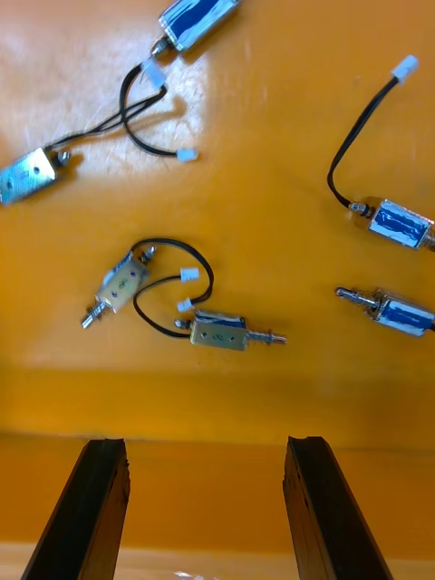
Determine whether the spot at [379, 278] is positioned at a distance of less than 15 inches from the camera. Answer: Yep
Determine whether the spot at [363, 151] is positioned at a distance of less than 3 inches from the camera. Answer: Nope
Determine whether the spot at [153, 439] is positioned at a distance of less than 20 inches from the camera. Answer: Yep
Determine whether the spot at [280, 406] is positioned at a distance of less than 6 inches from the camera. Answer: Nope
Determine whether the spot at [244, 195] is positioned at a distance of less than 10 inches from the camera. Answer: Yep
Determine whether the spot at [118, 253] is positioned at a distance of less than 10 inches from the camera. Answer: Yep
